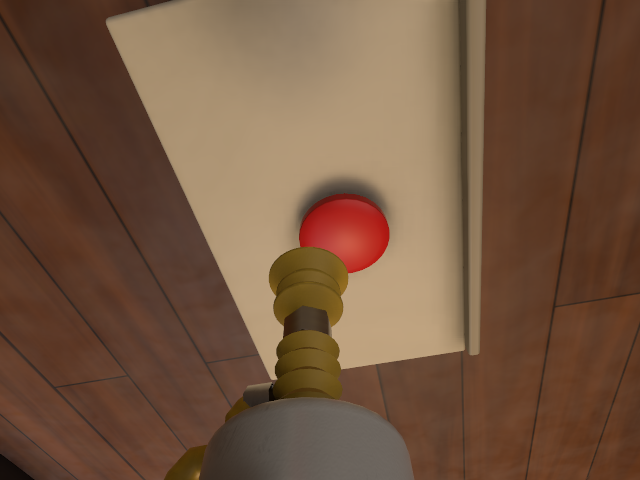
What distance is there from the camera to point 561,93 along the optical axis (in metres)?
0.242

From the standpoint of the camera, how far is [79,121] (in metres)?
0.246

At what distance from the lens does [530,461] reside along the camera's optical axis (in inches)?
19.52

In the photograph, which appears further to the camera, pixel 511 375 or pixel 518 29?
pixel 511 375

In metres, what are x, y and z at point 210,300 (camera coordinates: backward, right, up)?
(-0.333, -0.092, -0.051)

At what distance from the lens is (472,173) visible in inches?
6.69

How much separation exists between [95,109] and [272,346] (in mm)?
182

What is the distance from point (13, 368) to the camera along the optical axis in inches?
14.86

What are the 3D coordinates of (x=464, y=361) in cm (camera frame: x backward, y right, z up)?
(-38.4, 14.0, -11.8)

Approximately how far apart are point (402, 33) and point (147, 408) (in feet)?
1.402

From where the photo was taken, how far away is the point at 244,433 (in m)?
0.065

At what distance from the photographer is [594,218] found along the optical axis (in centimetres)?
29.3

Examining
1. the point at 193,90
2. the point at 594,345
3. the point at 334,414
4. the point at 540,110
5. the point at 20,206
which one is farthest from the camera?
the point at 594,345

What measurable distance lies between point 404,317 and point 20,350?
1.160 ft

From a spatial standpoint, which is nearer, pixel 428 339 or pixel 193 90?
pixel 193 90

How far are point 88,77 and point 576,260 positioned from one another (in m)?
0.367

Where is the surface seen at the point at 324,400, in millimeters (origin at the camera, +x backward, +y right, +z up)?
(-68, 1, -28)

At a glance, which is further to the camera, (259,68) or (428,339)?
(428,339)

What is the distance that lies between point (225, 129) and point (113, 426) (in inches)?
16.20

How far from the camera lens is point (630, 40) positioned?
226 mm

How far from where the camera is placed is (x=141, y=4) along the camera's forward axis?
211 millimetres

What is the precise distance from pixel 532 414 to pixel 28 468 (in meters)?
0.598

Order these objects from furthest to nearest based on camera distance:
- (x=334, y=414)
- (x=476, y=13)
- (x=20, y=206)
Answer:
1. (x=20, y=206)
2. (x=476, y=13)
3. (x=334, y=414)
